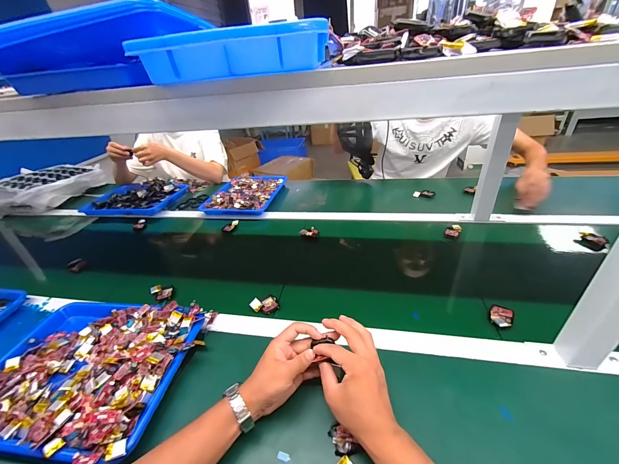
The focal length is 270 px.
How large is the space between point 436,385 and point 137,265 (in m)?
1.493

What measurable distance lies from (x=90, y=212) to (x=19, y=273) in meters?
0.351

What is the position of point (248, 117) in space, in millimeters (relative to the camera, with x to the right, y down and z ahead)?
(-76, -143, 341)

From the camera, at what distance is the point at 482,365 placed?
16.30 inches

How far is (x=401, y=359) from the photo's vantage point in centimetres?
43.7

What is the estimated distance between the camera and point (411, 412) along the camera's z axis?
1.245 ft

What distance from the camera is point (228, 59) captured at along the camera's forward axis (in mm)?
298

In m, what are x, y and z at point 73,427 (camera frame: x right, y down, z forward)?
(-0.313, 0.259, 0.362)

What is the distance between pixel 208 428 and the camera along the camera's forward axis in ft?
1.091

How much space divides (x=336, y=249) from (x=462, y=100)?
0.987 m

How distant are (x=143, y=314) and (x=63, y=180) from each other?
948 millimetres

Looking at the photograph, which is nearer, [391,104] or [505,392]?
[391,104]

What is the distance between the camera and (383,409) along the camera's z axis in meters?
0.318

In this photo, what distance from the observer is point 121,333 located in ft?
1.652

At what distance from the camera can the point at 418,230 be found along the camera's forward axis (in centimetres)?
118.7

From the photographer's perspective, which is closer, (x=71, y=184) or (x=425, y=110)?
(x=425, y=110)

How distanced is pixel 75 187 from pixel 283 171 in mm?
1658

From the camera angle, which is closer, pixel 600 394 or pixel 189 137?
pixel 600 394

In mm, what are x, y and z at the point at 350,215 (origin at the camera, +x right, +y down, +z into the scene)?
(131, -53, 867)

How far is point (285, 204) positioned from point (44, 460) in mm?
801

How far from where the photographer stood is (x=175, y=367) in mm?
436

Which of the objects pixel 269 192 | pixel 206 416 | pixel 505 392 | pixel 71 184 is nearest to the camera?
pixel 206 416

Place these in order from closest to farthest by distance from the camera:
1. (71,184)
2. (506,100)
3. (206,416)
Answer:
(506,100)
(206,416)
(71,184)
